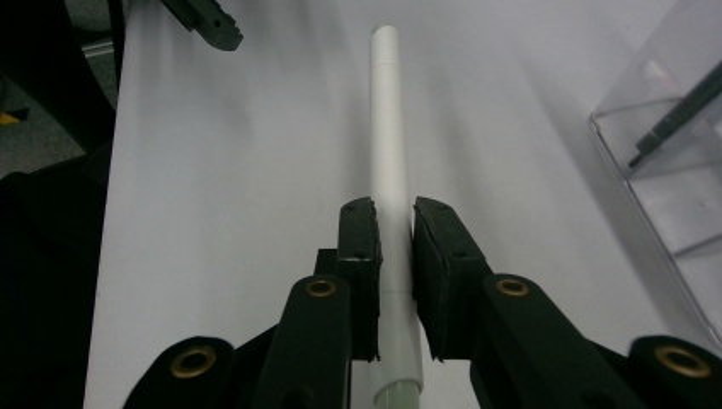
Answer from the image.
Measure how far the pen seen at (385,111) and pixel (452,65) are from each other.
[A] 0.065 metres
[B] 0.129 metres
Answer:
[B] 0.129 metres
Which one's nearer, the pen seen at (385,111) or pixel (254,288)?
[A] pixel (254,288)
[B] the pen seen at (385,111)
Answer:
[B] the pen seen at (385,111)
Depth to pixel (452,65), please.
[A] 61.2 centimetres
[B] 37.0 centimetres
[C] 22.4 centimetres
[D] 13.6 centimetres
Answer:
[C] 22.4 centimetres
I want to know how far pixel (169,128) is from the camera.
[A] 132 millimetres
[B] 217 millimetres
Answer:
[B] 217 millimetres
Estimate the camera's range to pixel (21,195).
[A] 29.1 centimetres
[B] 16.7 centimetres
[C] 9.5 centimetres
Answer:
[A] 29.1 centimetres
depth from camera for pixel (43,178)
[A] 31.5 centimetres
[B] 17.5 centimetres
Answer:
[A] 31.5 centimetres
